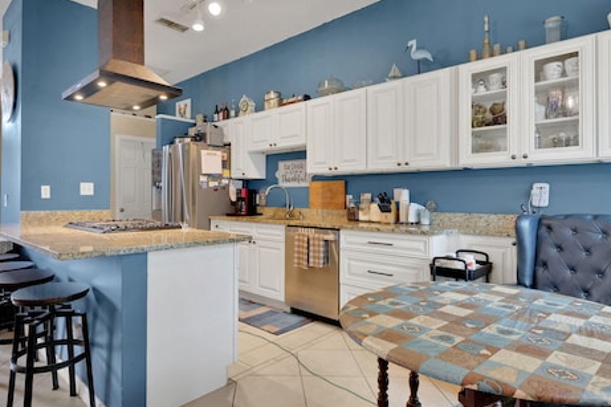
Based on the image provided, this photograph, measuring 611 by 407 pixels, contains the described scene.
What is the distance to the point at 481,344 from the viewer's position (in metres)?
1.03

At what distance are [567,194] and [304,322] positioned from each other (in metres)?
2.34

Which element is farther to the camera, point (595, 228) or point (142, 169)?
point (142, 169)

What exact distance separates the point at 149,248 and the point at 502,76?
2.66 m

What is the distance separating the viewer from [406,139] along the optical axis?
10.6 ft

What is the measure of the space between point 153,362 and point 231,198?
2.98 meters

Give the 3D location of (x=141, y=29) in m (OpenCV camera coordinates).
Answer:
(-1.21, -1.28, 2.68)

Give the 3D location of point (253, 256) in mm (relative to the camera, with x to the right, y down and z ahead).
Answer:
(-563, 569, 4013)

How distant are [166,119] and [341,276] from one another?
3511 millimetres

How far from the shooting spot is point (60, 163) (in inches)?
132

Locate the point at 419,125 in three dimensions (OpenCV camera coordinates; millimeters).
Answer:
(945, -654, 3141)

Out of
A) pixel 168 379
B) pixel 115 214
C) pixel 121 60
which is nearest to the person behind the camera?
pixel 168 379

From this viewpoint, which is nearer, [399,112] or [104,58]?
[104,58]

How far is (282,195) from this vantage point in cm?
456

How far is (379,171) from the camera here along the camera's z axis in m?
3.51

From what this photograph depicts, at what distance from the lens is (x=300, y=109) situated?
4006 mm

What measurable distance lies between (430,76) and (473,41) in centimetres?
49

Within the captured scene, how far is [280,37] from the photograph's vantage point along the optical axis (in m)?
4.47

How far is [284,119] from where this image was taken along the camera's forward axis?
13.6ft

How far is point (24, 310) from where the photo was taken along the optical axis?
8.41ft

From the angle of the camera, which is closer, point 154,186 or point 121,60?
point 121,60

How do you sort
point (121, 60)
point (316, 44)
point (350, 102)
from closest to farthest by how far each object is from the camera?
point (121, 60), point (350, 102), point (316, 44)

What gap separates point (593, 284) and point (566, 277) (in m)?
0.12
